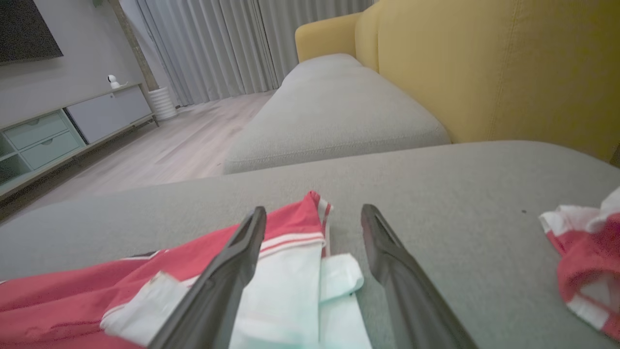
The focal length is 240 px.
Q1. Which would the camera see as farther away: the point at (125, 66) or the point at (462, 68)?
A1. point at (125, 66)

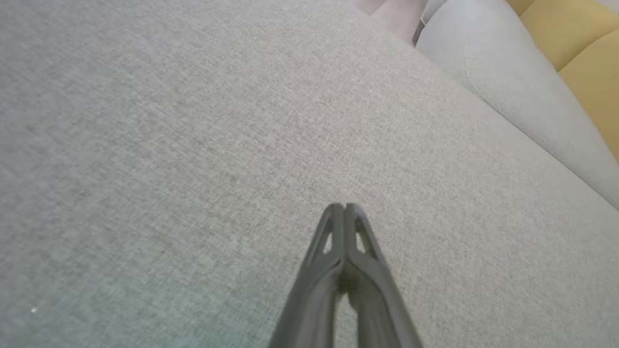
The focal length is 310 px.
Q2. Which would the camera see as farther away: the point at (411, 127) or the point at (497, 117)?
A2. point at (497, 117)

